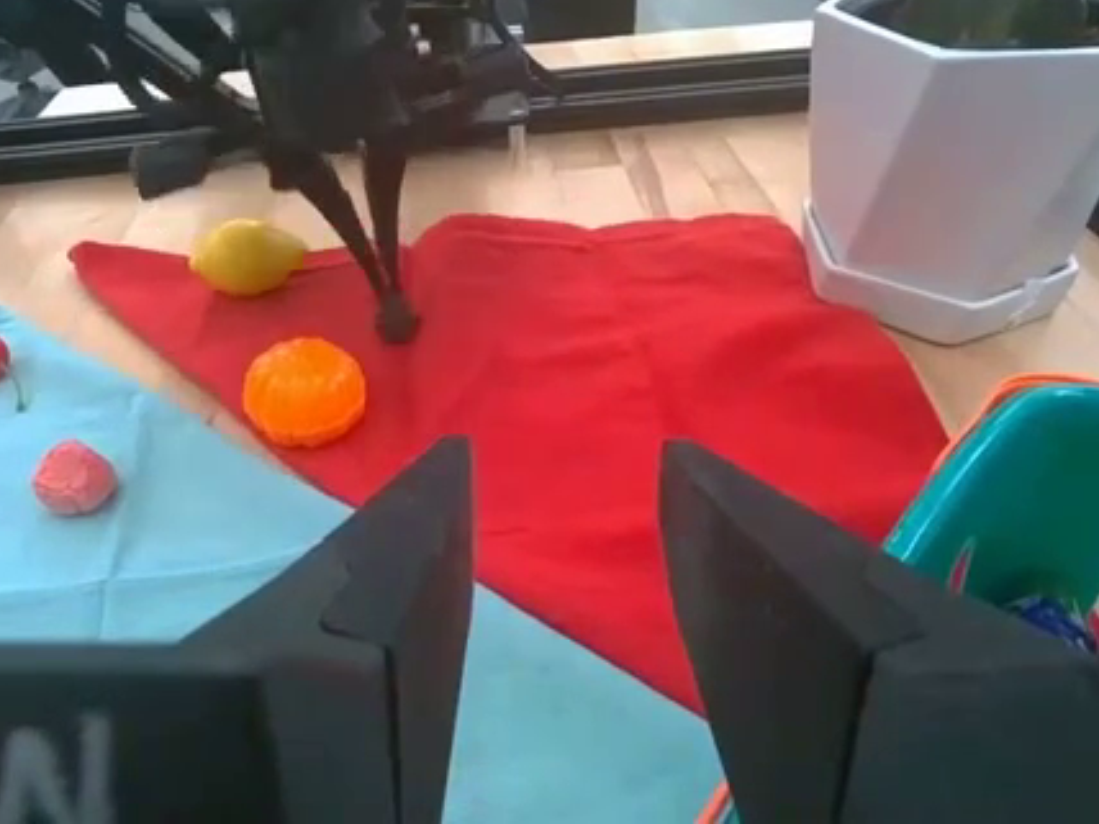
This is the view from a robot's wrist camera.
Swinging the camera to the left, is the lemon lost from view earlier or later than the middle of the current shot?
later
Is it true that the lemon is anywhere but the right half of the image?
yes
